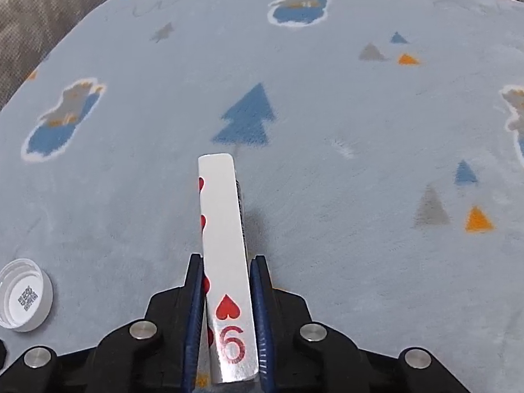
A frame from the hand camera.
> Suppose a leash fixed at the camera lets a toy go as far as the white bottle cap at (23, 288) at most. Could the toy get to the playing card at (231, 346)?
yes
> Scanning the image column by column from left to right, which do you reach first, the playing card at (231, 346) or the white bottle cap at (23, 288)?
the white bottle cap
> Seen from the camera, does reaching the playing card at (231, 346) from its right put the hand between the white bottle cap at (23, 288) and the playing card at (231, 346)?
no
